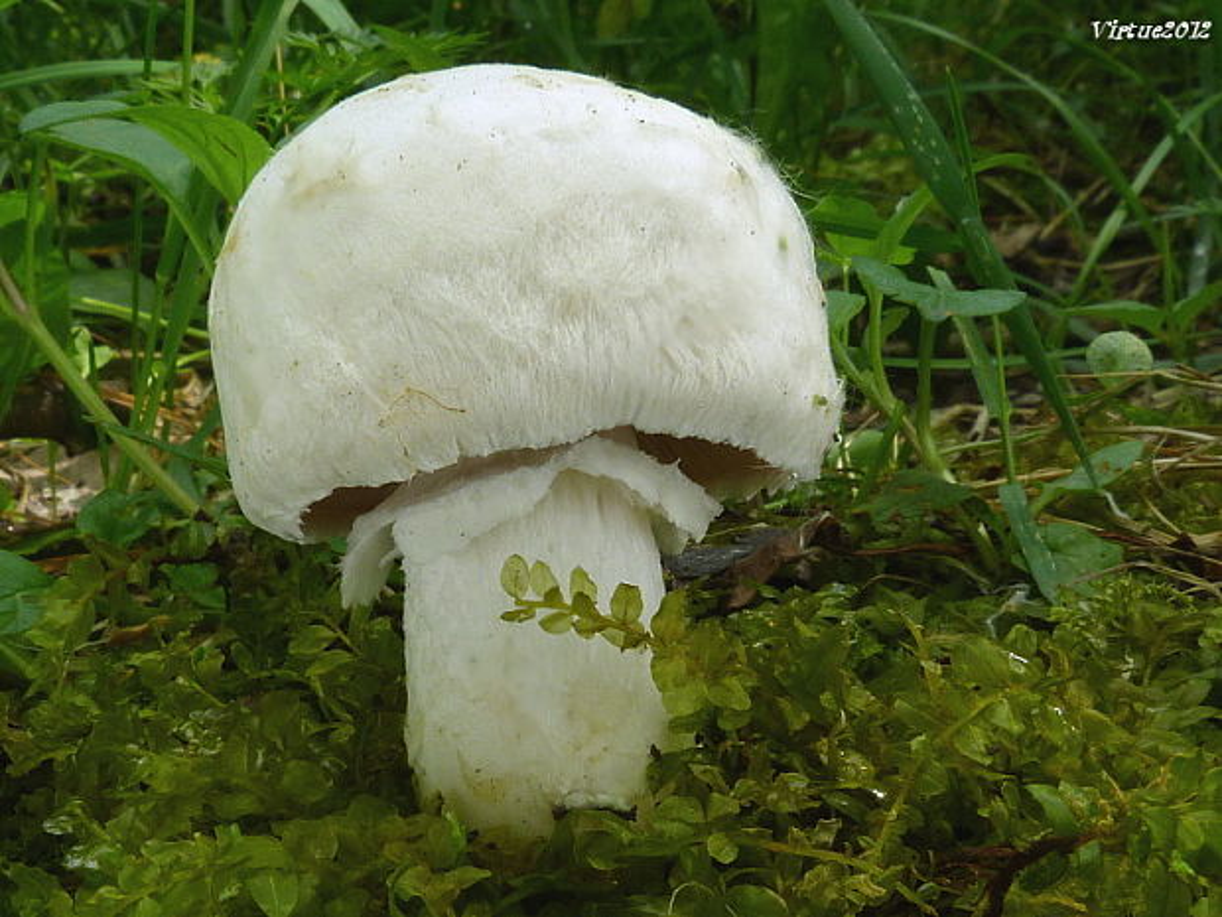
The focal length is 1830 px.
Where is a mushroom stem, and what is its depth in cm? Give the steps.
Location: (523, 675)
Endpoints: (495, 825), (570, 446)
Size in the image = sqrt((570 - 495)^2 + (825 - 446)^2) = 386 px
Actual size: about 5.2 cm
Depth = focal length * actual size / size in the image = 1830 * 5.2 / 386 = 24.7 cm
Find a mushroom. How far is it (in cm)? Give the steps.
Location: (519, 391)
Endpoints: (513, 66), (525, 835)
Size in the image = sqrt((525 - 513)^2 + (835 - 66)^2) = 769 px
Actual size: about 9.8 cm
Depth = focal length * actual size / size in the image = 1830 * 9.8 / 769 = 23.3 cm
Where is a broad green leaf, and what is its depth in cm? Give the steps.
Location: (209, 142)
Endpoints: (127, 109), (257, 170)
Size in the image = sqrt((257 - 127)^2 + (170 - 109)^2) = 144 px
Actual size: about 2.1 cm
Depth = focal length * actual size / size in the image = 1830 * 2.1 / 144 = 26.7 cm
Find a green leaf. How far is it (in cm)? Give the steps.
Location: (138, 160)
Endpoints: (62, 103), (211, 253)
Size in the image = sqrt((211 - 62)^2 + (253 - 103)^2) = 211 px
Actual size: about 3.3 cm
Depth = focal length * actual size / size in the image = 1830 * 3.3 / 211 = 28.6 cm
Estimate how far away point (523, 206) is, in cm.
22.5
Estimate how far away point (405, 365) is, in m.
0.225
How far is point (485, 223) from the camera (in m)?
0.225
